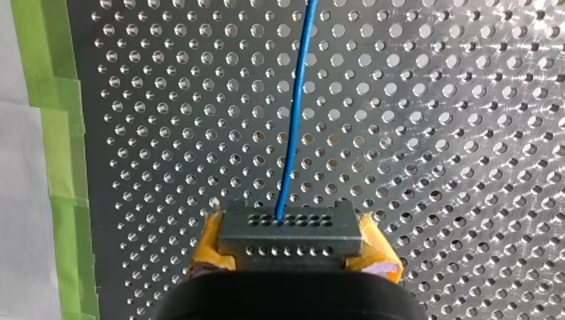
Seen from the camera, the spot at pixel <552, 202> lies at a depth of 11.8 inches.
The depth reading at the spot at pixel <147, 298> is 15.4 inches.
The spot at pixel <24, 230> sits 15.6 inches from the camera.
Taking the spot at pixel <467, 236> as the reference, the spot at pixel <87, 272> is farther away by 3.0 inches.
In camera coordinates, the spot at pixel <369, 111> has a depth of 11.9 inches.
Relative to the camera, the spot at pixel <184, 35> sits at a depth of 12.2 inches.
